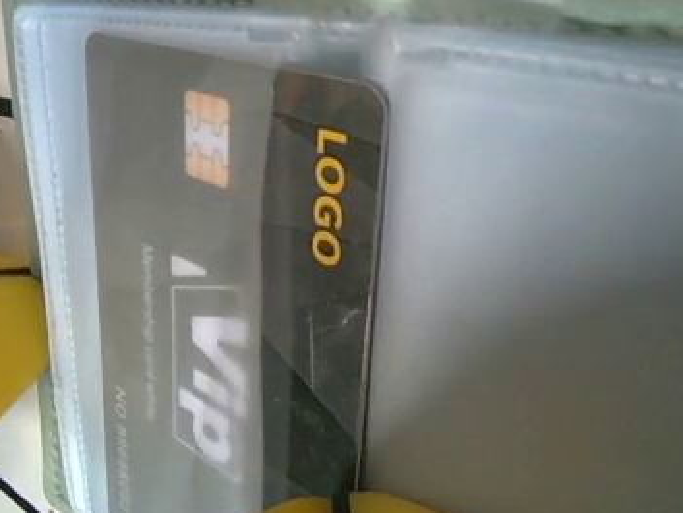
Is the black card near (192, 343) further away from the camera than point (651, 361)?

Yes

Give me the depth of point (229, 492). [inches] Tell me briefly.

Around 4.4 in.

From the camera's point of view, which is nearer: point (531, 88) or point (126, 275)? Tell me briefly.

Point (531, 88) is closer.

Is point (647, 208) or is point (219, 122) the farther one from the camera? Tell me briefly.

Point (219, 122) is farther.

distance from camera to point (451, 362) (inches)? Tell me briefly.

About 3.3 in from the camera.

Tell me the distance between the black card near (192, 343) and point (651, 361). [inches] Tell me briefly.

Roughly 2.5 in in a straight line.

